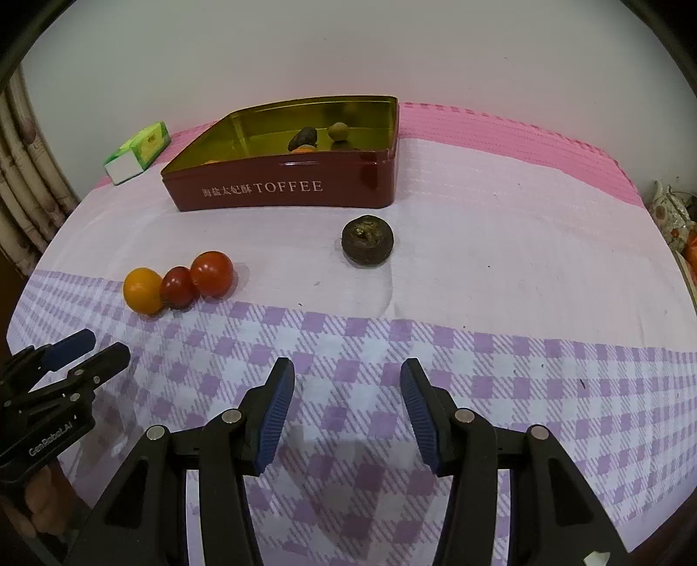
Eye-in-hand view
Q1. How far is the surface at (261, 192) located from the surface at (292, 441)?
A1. about 19.1 centimeters

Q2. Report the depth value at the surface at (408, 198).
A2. about 21.2 centimeters

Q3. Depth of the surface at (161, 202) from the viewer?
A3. about 26.3 centimeters

